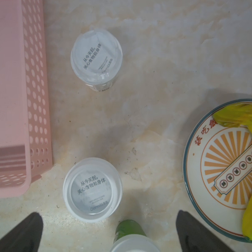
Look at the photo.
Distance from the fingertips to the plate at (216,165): 0.22 m.
